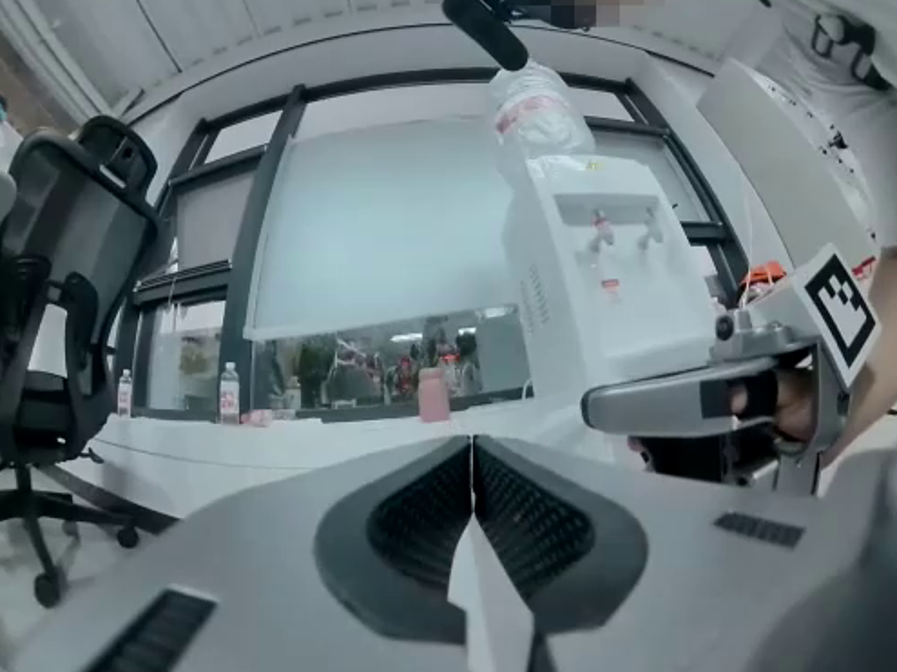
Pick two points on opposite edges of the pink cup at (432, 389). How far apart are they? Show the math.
True span: about 13.4 cm
Edges: (430, 368), (435, 421)
Span in pixels = sqrt((435 - 430)^2 + (421 - 368)^2) = 53 px
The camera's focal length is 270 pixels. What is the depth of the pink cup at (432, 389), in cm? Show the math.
Distance = focal length * true span / span in pixels = 270 * 13.4 / 53 = 68.3 cm
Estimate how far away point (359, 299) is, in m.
1.108
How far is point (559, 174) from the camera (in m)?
0.466
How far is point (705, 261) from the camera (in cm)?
127.9
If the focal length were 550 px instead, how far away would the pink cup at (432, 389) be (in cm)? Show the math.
Distance = focal length * true span / span in pixels = 550 * 13.4 / 53 = 139.1 cm
